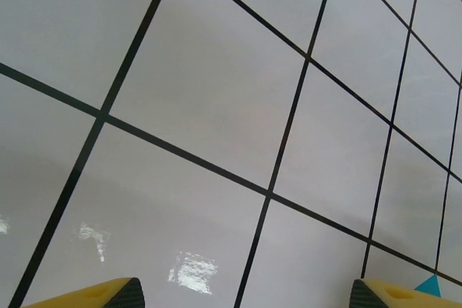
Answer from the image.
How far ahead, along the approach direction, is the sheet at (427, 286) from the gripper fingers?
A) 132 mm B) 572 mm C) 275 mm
A
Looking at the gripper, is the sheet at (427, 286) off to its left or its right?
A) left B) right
B
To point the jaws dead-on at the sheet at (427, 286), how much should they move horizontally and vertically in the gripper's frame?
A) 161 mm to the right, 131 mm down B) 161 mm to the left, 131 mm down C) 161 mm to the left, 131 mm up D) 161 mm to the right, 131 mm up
A
